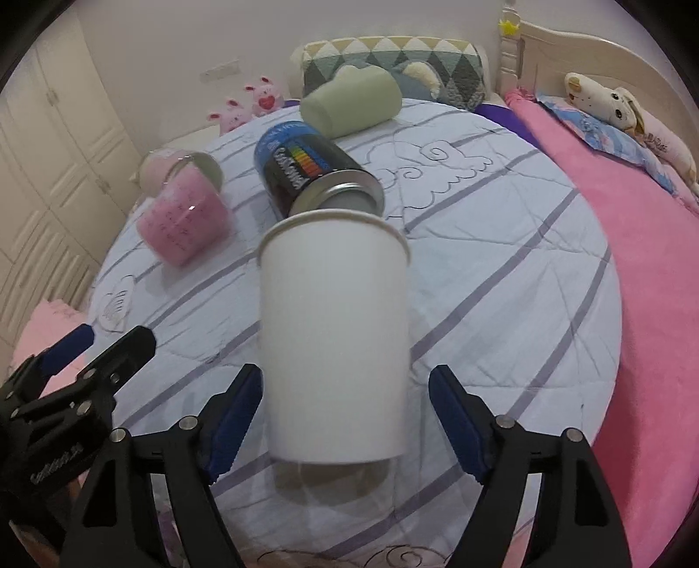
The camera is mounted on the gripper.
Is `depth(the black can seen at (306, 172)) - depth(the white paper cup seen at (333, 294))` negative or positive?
positive
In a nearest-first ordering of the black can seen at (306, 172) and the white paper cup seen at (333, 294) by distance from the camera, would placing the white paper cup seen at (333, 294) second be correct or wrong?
wrong
